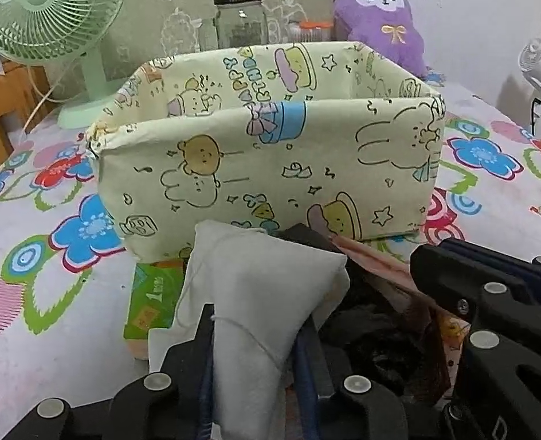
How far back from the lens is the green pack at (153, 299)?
17 cm
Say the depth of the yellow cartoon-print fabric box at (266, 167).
18 cm
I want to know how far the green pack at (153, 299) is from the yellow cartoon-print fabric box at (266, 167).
9 cm
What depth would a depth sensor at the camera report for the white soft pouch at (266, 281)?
11 cm
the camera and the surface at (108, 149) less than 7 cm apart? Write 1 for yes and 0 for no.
0
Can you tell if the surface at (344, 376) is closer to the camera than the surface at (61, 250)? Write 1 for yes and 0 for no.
1
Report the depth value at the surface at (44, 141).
42 cm
